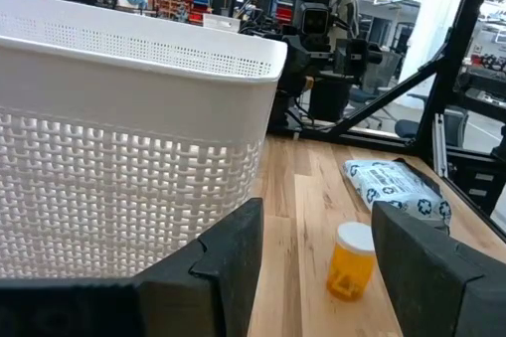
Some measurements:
Would telling the robot to swing its gripper rightward in the camera frame send it away from it or toward it, with respect to the pill bottle at (351, 262)? Answer: Toward it
Say someone nudges the pill bottle at (351, 262) straight away from the middle of the picture. Would it slide right or left? Answer: Right
